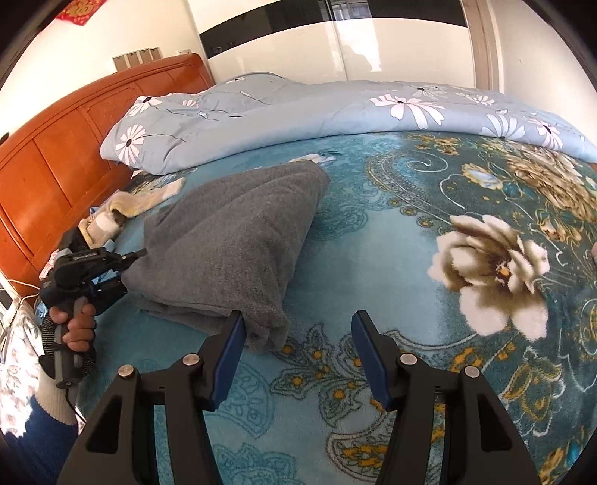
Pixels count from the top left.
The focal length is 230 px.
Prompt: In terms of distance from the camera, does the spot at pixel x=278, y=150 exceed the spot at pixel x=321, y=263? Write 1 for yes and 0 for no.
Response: 1

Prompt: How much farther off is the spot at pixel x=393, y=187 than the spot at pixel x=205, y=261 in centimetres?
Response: The spot at pixel x=393, y=187 sits 12.3 cm further back.

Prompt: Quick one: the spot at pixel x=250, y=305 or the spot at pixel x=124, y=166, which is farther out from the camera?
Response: The more distant is the spot at pixel x=124, y=166.

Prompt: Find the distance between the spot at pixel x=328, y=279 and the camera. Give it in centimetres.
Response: I'd estimate 21.3 cm.

